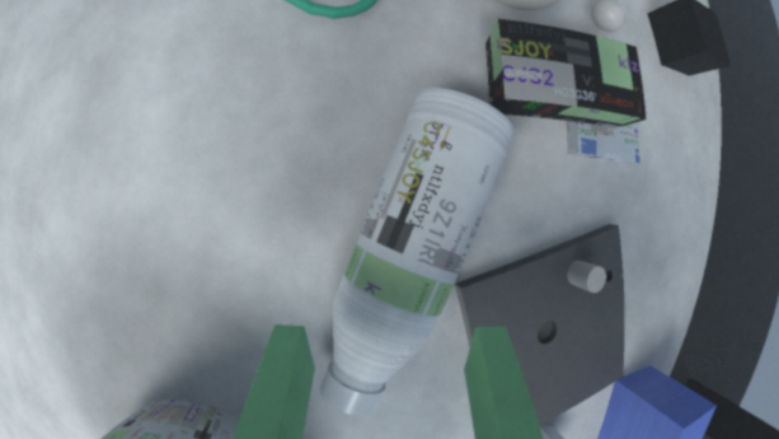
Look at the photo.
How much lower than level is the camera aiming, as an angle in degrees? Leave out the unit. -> 81
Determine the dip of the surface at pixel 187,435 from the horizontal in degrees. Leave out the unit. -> 82
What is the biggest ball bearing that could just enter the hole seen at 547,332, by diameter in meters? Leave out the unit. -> 0.015
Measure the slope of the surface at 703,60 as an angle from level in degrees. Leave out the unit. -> 90
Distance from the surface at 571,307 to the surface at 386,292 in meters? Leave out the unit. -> 0.127
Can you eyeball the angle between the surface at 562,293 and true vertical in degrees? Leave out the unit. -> 90
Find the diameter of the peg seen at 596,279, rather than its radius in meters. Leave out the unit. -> 0.015
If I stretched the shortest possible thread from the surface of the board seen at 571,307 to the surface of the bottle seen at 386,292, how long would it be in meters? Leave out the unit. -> 0.015
